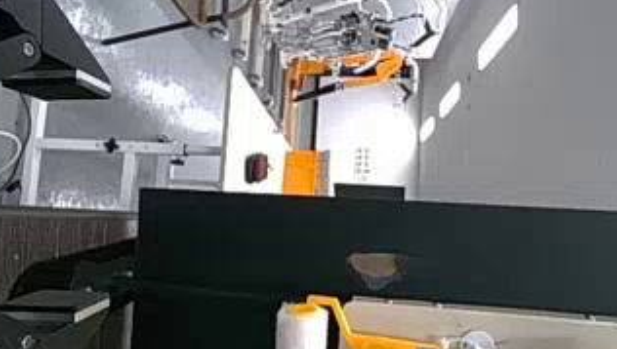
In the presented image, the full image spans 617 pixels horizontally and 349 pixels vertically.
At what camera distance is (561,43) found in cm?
237.5

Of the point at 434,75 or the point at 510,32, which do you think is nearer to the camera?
the point at 510,32

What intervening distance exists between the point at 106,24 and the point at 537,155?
2288 mm

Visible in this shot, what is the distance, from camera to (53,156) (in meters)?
1.489

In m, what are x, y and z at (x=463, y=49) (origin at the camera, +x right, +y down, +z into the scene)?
(1.348, -1.086, 3.787)

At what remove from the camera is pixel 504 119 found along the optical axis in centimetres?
287.8

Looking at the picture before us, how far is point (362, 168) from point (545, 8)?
2.453m

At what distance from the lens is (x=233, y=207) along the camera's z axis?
512 millimetres

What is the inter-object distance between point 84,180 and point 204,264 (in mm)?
1365

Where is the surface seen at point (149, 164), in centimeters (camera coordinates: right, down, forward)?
(-76.0, -4.5, 198.9)

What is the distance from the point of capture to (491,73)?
319.9cm

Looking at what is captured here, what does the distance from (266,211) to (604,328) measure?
0.367 meters

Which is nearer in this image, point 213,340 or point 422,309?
point 422,309

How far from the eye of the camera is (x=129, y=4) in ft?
6.220

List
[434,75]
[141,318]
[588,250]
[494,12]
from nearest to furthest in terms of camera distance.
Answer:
[588,250] < [141,318] < [494,12] < [434,75]

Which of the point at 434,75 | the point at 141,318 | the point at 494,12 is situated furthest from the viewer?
the point at 434,75

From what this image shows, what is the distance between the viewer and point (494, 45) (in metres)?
3.190

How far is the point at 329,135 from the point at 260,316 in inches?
172.09

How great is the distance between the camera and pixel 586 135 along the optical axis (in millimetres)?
2047

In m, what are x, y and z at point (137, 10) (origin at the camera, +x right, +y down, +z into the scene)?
(-0.795, -0.761, 1.960)

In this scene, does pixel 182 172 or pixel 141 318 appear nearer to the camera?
pixel 141 318

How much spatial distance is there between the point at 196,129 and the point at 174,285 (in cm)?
217.7

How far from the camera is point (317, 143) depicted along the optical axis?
481.2cm
